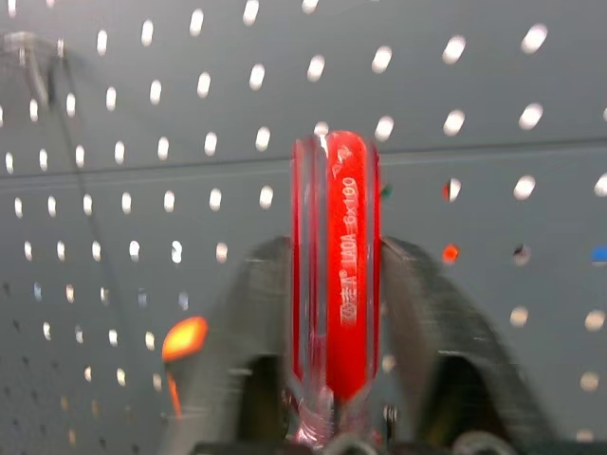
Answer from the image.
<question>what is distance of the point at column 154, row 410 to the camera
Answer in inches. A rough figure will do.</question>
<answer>Maybe 8 in.</answer>
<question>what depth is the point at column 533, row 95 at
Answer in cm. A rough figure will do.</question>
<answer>I'd say 13 cm.</answer>
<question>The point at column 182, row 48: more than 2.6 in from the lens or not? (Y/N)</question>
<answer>Y</answer>
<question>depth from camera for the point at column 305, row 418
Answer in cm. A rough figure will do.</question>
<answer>Maybe 9 cm.</answer>
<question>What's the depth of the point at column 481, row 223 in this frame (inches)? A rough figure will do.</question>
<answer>Estimated at 5 in.</answer>
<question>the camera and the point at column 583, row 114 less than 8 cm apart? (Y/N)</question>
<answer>N</answer>
